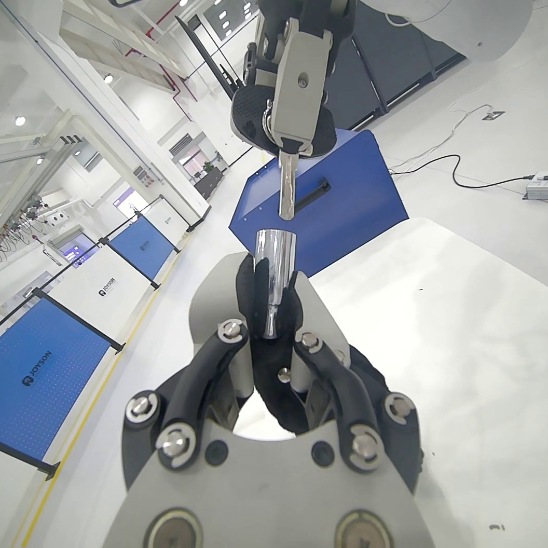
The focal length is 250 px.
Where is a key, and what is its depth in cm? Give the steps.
Pixel: (285, 180)
Opposite edges: (288, 154), (288, 220)
Apparent size = 220 − 154 = 66 px
True size ≈ 3.3 cm
Depth = focal length × true size / apparent size = 250 × 3.3 / 66 = 12.5 cm
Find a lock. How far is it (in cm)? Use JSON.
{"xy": [274, 260], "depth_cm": 11.8}
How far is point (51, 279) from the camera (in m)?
3.04
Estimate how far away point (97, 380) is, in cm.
277.1
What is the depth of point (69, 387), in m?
2.45
